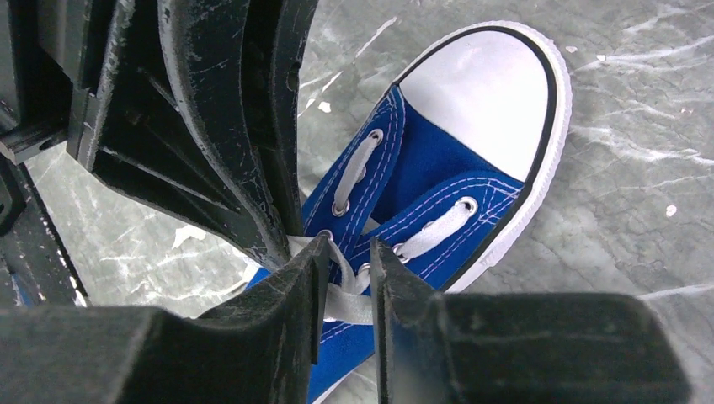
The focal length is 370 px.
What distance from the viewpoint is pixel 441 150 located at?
0.490 ft

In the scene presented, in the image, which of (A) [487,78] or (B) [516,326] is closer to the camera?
(B) [516,326]

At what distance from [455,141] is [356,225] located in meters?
0.05

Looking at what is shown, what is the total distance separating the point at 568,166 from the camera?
0.559 feet

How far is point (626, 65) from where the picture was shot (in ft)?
0.53

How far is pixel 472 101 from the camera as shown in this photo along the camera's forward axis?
0.14 meters

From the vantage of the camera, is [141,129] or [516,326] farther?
[141,129]

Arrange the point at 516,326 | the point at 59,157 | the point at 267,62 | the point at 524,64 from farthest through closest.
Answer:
the point at 59,157, the point at 524,64, the point at 267,62, the point at 516,326

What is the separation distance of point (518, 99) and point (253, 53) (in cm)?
9.9

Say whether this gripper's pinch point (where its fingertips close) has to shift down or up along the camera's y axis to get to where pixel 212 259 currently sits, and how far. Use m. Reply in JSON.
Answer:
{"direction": "down", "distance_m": 0.022}

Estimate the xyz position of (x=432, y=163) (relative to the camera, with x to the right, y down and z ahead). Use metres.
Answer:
(0.028, -0.015, 0.151)

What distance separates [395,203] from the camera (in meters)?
0.16

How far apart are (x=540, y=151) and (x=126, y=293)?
0.987 ft

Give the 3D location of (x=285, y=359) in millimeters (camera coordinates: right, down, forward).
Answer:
(-17, 34, 79)

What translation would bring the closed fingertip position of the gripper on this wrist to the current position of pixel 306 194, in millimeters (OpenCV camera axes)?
(-29, -22, 72)

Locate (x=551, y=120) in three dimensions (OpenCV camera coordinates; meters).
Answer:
(0.073, -0.031, 0.142)

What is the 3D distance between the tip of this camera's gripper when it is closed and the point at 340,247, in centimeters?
0.7

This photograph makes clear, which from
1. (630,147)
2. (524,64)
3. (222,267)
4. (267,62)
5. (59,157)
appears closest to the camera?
(267,62)

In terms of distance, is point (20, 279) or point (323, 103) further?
point (20, 279)

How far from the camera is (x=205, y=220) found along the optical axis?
0.14 m

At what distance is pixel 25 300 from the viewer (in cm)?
32.0

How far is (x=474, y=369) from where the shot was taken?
31 mm

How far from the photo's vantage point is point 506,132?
0.14 m

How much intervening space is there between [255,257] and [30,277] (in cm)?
30.7

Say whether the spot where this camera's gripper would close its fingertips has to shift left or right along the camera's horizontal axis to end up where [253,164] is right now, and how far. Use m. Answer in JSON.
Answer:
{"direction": "left", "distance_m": 0.029}

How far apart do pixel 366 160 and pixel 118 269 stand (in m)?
0.24

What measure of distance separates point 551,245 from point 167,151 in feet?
0.55
